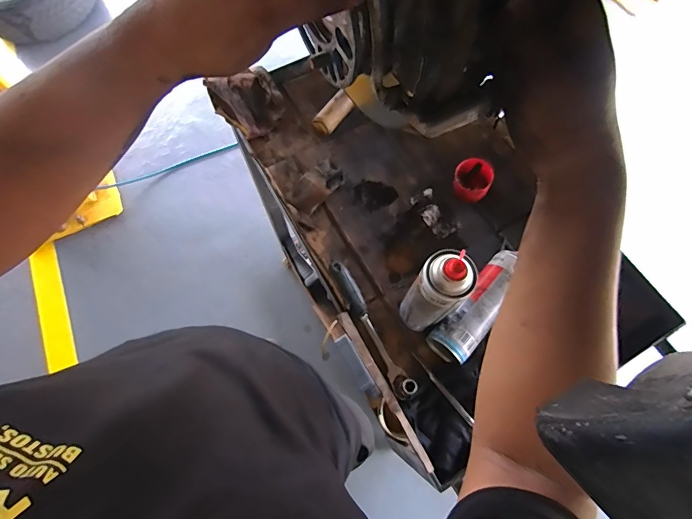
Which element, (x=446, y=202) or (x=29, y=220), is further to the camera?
(x=446, y=202)

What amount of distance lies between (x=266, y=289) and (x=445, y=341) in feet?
3.319

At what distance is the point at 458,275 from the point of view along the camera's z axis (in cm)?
45.1

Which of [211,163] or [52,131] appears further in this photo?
[211,163]

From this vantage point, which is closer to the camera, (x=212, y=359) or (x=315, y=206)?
(x=212, y=359)

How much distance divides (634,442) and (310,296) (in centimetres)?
127.4

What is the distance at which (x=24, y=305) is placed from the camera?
161.5cm

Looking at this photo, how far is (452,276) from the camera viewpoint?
17.76 inches

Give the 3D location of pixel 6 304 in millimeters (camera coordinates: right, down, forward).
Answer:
(-1369, 183, 1576)

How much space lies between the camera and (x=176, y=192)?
1619 millimetres

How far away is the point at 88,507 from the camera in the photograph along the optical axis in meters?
0.189

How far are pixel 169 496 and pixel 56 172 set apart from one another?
0.723 ft

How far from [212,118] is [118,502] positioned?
5.751 feet

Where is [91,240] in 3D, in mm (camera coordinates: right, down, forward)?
(-1003, -76, 1545)

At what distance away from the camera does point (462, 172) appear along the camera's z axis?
2.290ft

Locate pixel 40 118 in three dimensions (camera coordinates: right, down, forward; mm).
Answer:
(-182, -84, 234)

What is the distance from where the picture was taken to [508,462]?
301mm

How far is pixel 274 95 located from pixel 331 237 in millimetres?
334

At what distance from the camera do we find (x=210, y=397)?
1.040ft

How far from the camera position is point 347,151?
0.766m

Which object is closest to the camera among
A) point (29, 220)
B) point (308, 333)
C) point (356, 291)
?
point (29, 220)

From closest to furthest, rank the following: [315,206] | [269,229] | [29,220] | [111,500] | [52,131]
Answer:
[111,500], [52,131], [29,220], [315,206], [269,229]

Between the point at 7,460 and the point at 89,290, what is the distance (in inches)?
61.04
